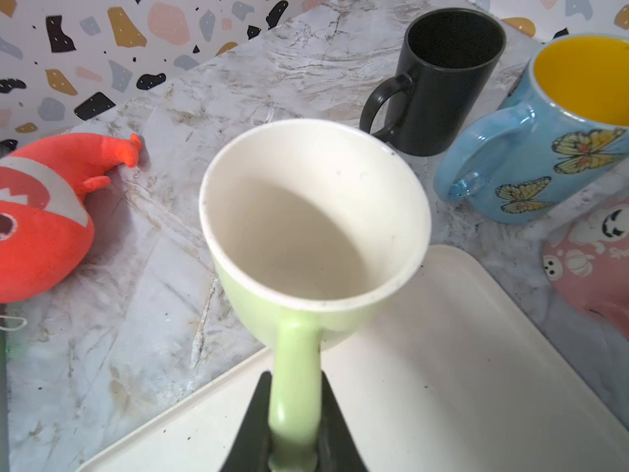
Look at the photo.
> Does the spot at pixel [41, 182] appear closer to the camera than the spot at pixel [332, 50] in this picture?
yep
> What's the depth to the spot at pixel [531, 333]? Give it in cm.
22.4cm
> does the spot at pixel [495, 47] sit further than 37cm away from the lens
nope
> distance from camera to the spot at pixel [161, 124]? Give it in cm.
35.2cm
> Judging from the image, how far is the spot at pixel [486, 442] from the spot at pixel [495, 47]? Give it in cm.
29.4cm
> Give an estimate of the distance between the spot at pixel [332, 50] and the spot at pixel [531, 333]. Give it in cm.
39.6cm
